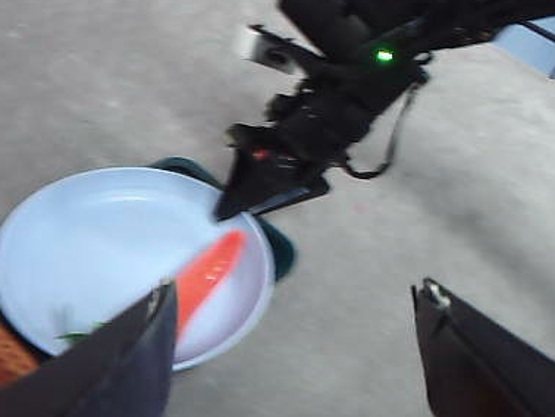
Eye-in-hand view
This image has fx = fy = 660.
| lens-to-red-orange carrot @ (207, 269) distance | 22 in |
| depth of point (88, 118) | 27 in |
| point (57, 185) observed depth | 22 in |
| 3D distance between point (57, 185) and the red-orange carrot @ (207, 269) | 6 in |
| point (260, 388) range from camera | 20 in |
